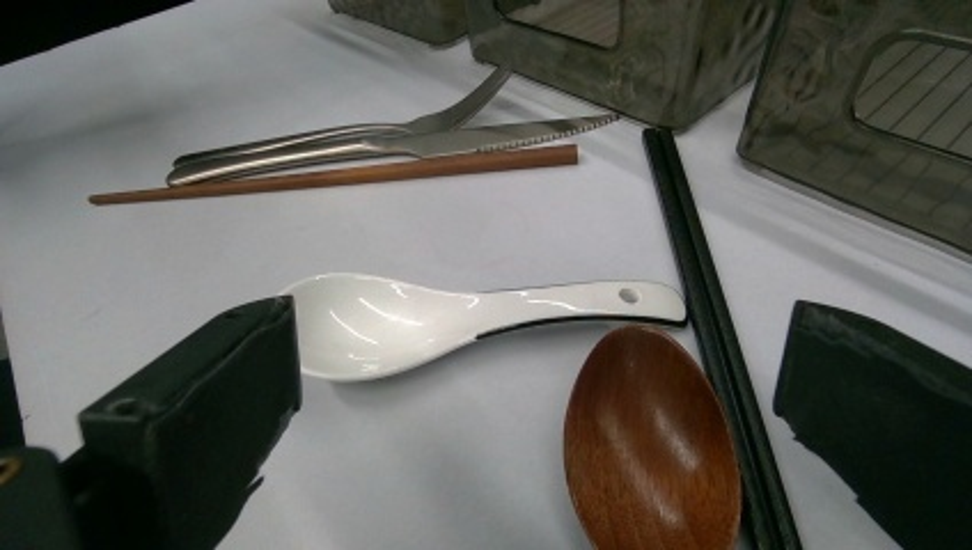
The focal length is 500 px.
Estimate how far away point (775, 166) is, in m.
0.20
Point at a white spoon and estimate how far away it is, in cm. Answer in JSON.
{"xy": [459, 317], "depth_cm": 16.0}
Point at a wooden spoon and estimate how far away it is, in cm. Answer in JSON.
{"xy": [647, 443], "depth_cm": 12.8}
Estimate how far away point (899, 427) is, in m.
0.06
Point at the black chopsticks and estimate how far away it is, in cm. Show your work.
Location: (714, 321)
Endpoints: (697, 347), (736, 335)
Size in the image = sqrt((736 - 697)^2 + (347 - 335)^2) = 41 px
Physical size: about 1.2 cm
Distance = focal length * physical size / size in the image = 500 * 1.2 / 41 = 14.6 cm
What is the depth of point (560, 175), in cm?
22.1
